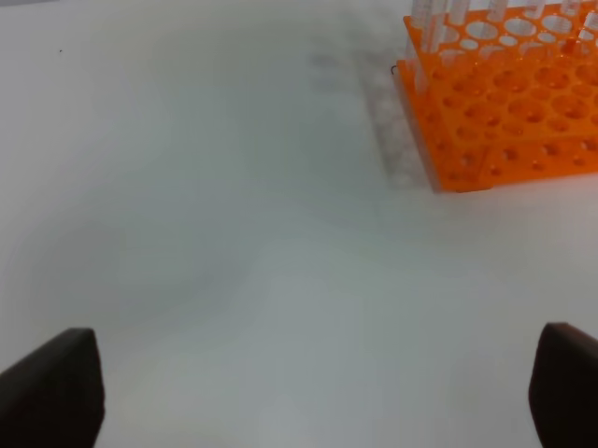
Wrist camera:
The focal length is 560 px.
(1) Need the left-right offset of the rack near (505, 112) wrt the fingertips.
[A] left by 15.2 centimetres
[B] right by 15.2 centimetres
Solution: [B] right by 15.2 centimetres
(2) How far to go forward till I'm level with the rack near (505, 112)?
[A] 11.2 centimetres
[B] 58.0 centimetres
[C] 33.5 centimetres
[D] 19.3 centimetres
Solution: [C] 33.5 centimetres
